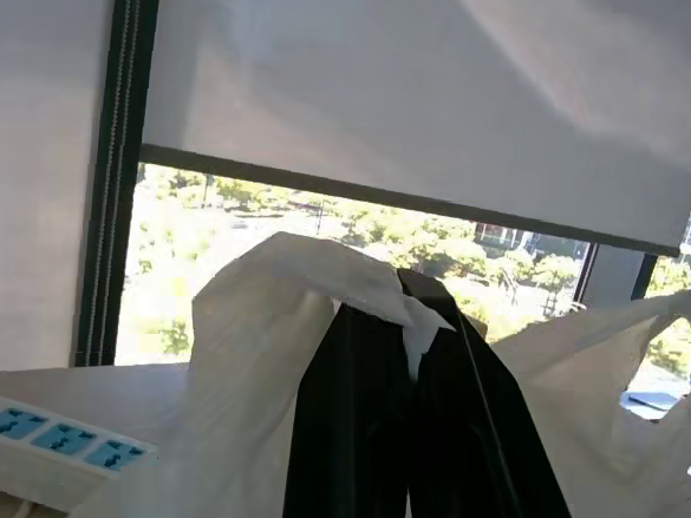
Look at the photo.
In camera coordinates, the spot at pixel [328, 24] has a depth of 704 mm.
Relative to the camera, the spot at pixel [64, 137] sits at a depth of 586 mm.
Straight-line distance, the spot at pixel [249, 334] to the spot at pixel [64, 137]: 616 mm.
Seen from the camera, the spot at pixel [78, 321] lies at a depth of 646 mm.
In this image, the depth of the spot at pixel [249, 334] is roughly 99 mm.
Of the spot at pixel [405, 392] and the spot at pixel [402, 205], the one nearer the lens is the spot at pixel [405, 392].
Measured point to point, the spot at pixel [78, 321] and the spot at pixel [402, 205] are 550 mm apart.
